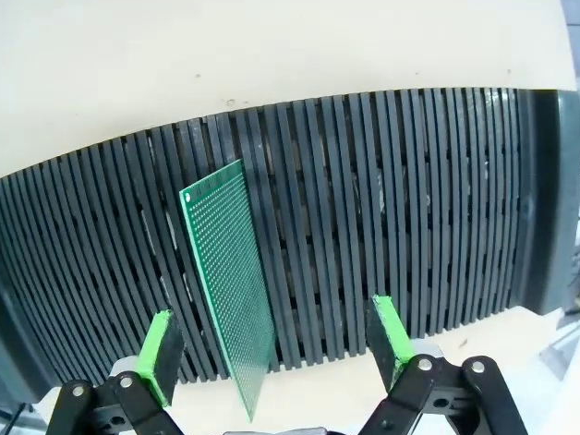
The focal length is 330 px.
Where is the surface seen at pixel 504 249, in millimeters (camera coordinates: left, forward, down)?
(-159, 212, 23)

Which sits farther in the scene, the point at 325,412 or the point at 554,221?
the point at 325,412

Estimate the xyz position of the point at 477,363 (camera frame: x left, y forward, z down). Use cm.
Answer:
(-5.9, 8.7, 4.6)

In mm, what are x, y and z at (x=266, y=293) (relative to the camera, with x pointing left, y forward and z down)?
(15, 205, 47)

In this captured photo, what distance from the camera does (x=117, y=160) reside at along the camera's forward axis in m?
0.17

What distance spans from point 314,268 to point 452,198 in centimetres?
10.0

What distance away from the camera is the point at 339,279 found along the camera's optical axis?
0.21m

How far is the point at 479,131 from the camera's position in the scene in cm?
18.8

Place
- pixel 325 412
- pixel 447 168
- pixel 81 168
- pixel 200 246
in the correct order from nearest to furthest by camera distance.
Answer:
pixel 200 246 → pixel 81 168 → pixel 447 168 → pixel 325 412

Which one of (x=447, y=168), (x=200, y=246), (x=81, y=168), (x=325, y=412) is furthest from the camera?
(x=325, y=412)

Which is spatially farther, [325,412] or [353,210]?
[325,412]

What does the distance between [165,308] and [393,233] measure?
0.15 m

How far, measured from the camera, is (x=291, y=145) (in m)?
0.18

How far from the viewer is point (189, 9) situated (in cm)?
17.2

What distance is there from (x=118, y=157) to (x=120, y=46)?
74 millimetres

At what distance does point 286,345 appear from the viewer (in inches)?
8.57

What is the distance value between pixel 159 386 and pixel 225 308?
0.174 ft

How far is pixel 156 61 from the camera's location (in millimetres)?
179

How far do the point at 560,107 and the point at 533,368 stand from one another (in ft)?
1.89

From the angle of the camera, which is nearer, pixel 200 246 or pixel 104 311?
pixel 200 246

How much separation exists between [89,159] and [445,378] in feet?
0.67

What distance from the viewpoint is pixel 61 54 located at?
16.8 centimetres

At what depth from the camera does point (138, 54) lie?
176 millimetres
